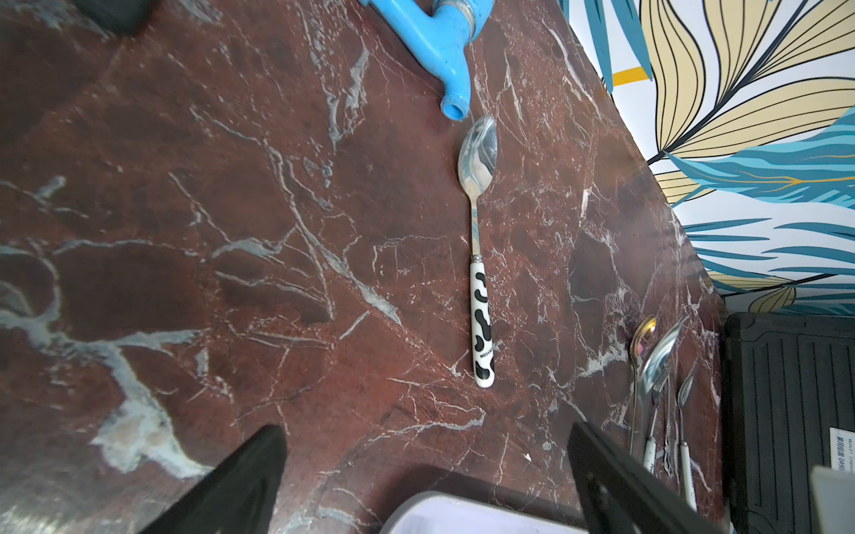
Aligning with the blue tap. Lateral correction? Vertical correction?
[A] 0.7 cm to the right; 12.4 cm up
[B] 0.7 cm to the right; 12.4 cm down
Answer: A
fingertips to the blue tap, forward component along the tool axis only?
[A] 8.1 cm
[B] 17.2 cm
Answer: B
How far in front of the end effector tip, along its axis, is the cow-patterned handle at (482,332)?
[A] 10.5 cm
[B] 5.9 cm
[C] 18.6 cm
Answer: A
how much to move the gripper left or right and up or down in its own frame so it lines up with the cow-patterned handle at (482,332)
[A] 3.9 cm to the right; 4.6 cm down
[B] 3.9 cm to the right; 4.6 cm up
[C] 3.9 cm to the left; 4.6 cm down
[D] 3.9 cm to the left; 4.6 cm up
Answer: A
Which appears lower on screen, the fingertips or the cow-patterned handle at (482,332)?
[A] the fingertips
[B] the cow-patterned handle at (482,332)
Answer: A
